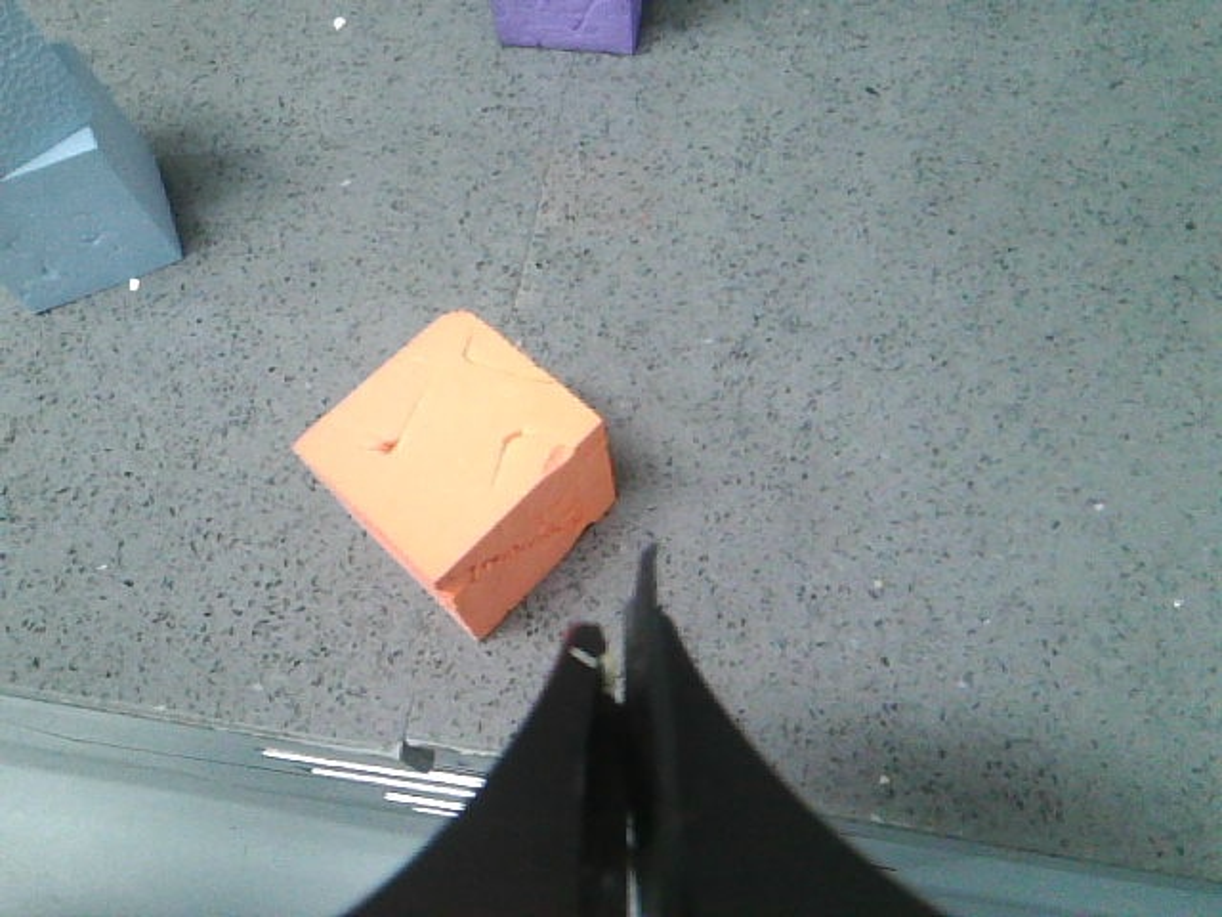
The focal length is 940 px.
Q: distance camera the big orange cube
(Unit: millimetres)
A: 252mm
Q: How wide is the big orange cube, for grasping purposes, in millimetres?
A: 80mm
